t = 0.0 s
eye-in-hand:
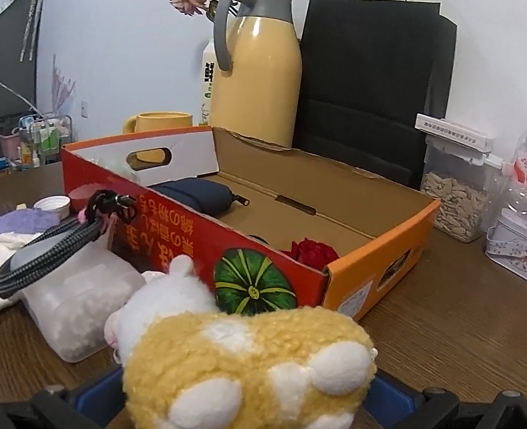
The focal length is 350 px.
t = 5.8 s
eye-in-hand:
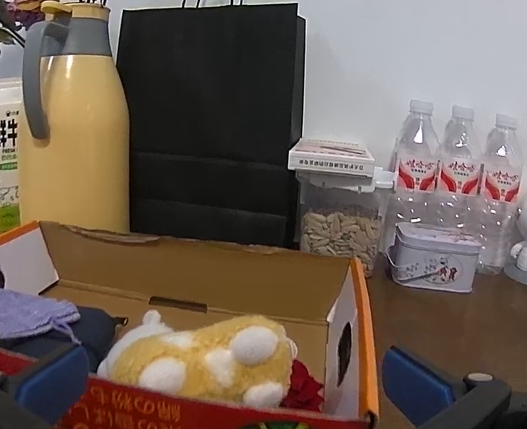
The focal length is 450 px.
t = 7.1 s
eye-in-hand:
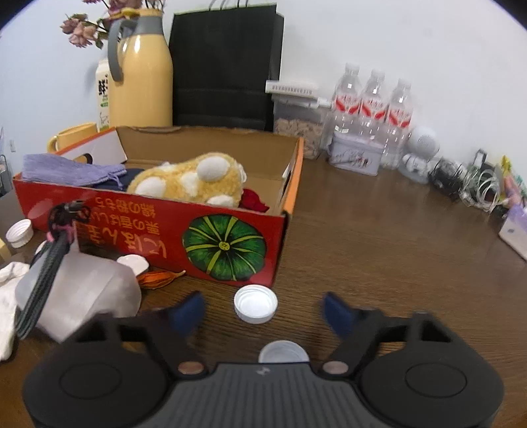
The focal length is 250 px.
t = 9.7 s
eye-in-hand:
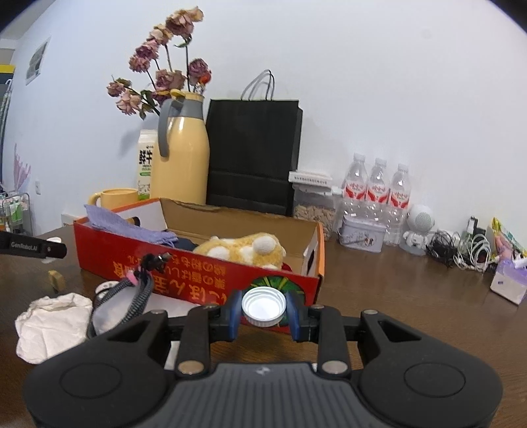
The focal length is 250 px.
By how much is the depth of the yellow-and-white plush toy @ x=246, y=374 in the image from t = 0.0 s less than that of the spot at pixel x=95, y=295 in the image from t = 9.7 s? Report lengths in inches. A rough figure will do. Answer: 5 inches.
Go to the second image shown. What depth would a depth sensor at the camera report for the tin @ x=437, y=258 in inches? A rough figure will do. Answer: About 20 inches.
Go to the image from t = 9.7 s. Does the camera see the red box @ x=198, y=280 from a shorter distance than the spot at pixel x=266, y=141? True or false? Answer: True.
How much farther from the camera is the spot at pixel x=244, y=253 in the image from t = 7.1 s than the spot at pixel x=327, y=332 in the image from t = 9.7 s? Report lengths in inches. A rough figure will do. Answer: 3 inches.
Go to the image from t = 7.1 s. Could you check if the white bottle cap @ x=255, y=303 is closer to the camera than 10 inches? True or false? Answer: True.
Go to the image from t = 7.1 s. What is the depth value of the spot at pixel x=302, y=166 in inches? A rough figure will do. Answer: About 18 inches.
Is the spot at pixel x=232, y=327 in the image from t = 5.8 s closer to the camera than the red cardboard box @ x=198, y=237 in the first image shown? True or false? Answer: False.
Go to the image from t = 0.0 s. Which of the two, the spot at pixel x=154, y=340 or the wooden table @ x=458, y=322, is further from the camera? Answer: The wooden table @ x=458, y=322.
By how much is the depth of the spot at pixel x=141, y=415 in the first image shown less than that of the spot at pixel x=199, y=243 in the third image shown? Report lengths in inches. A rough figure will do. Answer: 3 inches.
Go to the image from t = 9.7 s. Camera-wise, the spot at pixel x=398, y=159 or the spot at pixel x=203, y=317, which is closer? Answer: The spot at pixel x=203, y=317.
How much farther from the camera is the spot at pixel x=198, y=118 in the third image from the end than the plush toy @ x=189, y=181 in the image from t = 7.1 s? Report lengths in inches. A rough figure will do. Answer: 15 inches.
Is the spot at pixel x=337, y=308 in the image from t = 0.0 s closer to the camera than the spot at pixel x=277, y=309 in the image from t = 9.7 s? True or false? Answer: False.
